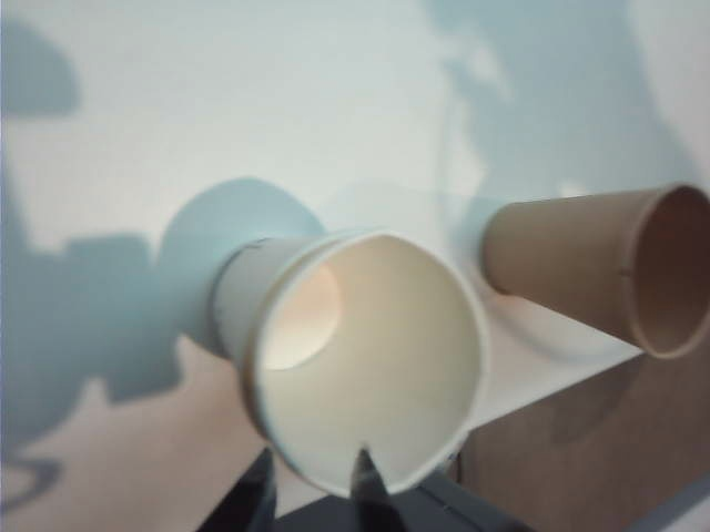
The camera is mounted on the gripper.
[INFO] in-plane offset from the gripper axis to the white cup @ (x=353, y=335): right: 0.003 m, then down: 0.062 m
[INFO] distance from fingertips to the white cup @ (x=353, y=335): 0.139 m
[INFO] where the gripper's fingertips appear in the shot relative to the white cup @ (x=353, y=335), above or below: below
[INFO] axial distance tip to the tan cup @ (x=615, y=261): 0.115 m
